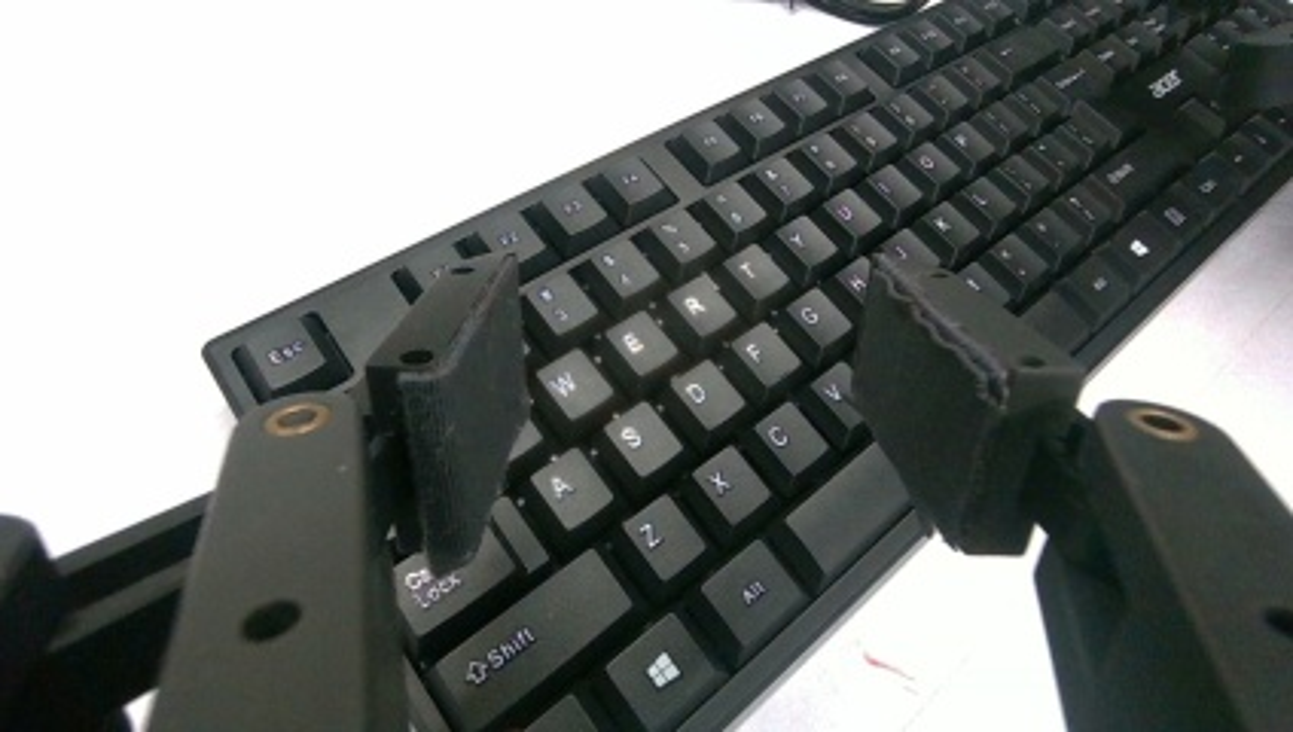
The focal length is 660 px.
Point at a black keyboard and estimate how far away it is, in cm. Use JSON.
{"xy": [1004, 144], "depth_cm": 21.0}
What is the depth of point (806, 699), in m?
0.143
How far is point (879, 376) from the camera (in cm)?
10.0
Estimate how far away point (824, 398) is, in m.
0.156
